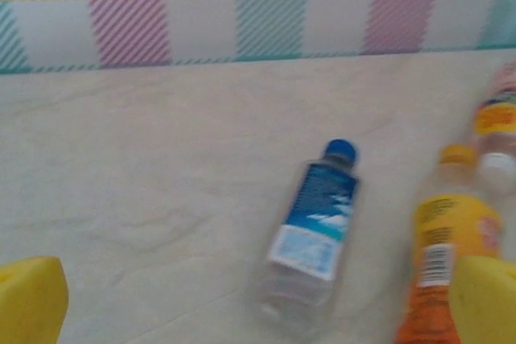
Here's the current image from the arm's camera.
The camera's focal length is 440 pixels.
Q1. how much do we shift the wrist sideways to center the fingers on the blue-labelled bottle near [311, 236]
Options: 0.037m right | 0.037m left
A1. 0.037m right

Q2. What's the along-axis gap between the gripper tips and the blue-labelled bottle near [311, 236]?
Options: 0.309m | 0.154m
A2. 0.154m

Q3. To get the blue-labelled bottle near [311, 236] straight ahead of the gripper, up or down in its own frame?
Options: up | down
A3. down

